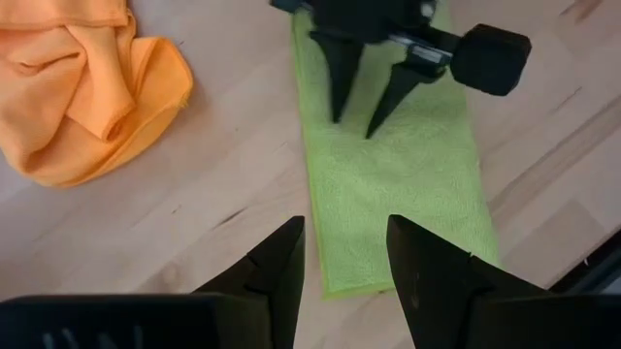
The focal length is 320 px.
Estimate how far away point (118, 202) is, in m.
0.294
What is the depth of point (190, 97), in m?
0.301
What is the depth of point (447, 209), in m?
0.291
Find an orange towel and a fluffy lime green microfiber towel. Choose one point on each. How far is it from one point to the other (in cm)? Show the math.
Orange towel: pixel (95, 87), depth ≈ 27.6 cm
Fluffy lime green microfiber towel: pixel (404, 173), depth ≈ 29.4 cm
Difference across the image ≈ 28.9 cm
Depth difference = 29.4 - 27.6 = 1.8 cm
Distance = sqrt(difference across the image^2 + depth difference^2) = sqrt(28.9^2 + 1.8^2) = 29.0 cm
